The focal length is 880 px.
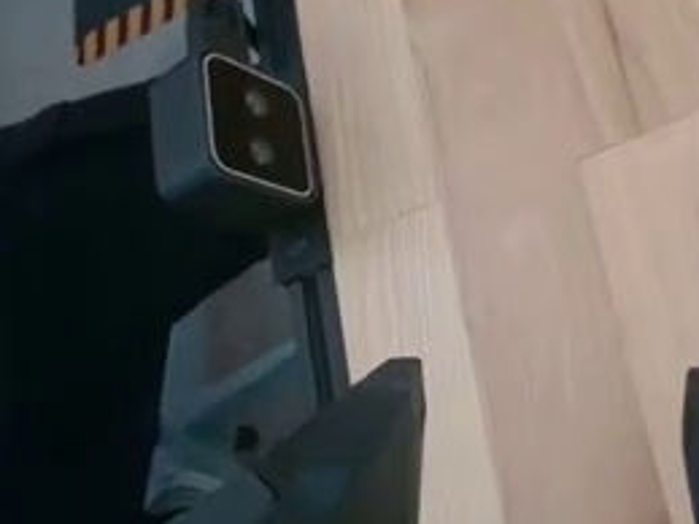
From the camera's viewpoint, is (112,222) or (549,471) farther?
(112,222)

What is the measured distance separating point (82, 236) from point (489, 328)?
1.763ft

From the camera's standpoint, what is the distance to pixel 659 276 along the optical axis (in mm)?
230

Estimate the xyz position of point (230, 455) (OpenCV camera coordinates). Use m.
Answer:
(-0.158, 0.267, 1.251)

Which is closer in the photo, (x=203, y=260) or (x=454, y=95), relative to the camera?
(x=454, y=95)

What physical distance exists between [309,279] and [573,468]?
0.370ft

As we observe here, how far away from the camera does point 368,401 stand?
0.302ft

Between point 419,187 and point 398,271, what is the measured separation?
28 millimetres

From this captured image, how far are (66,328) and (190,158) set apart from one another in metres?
0.50

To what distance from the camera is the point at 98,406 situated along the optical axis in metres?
0.76

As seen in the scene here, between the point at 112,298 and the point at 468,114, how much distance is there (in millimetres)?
526

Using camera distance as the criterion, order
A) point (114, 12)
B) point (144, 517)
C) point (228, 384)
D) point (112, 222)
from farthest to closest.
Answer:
point (114, 12) > point (228, 384) > point (144, 517) > point (112, 222)

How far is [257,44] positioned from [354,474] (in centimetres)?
29.1

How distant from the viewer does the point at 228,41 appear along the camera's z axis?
307 millimetres

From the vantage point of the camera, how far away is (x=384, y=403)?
0.09 m

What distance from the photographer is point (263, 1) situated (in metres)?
0.35

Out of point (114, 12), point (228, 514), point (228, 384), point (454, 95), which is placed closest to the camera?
point (228, 514)

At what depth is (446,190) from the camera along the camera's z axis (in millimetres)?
277

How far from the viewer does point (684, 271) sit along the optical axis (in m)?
0.23

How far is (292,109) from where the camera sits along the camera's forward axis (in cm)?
30.2

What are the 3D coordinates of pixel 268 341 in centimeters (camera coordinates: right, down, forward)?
(-10.9, 11.2, 126.8)

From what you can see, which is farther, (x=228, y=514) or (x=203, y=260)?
(x=203, y=260)

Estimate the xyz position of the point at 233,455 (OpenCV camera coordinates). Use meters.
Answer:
(-0.155, 0.267, 1.254)
